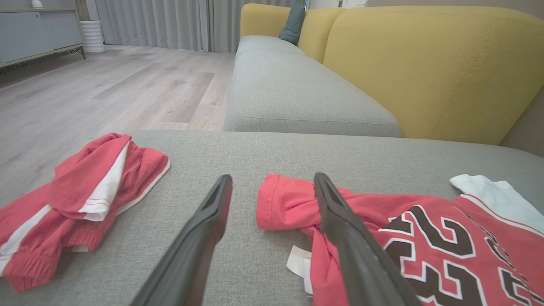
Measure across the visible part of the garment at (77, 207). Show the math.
Actual span ≈ 7.0 cm
Endpoints: (54, 177), (101, 238)
Span in pixels = √((101 − 54)² + (238 − 177)²) = 77 px
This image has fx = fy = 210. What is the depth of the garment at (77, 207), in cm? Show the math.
Depth = focal length × actual span ÷ span in pixels = 210 × 7.0 ÷ 77 = 19.1 cm
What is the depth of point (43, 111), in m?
1.179
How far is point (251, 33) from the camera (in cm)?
248.0
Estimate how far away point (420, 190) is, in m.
0.298
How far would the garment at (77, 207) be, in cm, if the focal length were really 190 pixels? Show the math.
Depth = focal length × actual span ÷ span in pixels = 190 × 7.0 ÷ 77 = 17.3 cm
